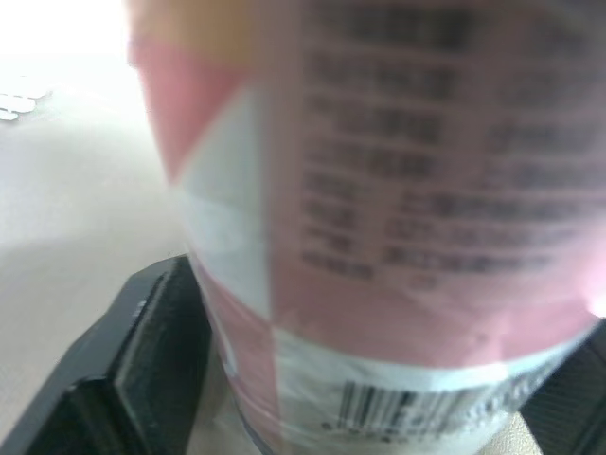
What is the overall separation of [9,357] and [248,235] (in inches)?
3.12

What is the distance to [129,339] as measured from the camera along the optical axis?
57mm

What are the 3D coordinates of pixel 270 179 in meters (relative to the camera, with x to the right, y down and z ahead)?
(-0.003, -0.005, 0.036)

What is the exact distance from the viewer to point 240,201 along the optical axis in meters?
0.039

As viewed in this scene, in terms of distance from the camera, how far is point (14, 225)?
11.2 cm

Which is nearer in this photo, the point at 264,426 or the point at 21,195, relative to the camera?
the point at 264,426

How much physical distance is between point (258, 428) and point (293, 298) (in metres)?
0.037

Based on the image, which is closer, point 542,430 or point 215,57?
point 215,57

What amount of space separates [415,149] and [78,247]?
106 mm

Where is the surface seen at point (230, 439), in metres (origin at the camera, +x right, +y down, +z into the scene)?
(-0.015, 0.042, 0.074)

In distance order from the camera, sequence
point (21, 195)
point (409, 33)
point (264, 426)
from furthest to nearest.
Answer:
point (21, 195), point (264, 426), point (409, 33)

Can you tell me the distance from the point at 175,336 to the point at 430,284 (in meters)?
0.048

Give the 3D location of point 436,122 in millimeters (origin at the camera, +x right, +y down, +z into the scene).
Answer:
(11, -9, 31)

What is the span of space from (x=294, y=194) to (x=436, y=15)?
0.065 feet

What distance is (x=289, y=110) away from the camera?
0.033 m

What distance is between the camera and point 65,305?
0.092 m

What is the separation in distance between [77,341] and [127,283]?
1.4 cm

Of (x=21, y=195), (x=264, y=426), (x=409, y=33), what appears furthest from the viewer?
(x=21, y=195)

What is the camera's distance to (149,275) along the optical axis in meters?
0.072

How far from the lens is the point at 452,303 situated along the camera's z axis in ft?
0.122

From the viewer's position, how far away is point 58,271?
10.0 centimetres

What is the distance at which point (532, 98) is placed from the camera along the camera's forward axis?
3.0 cm

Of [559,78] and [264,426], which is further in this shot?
[264,426]
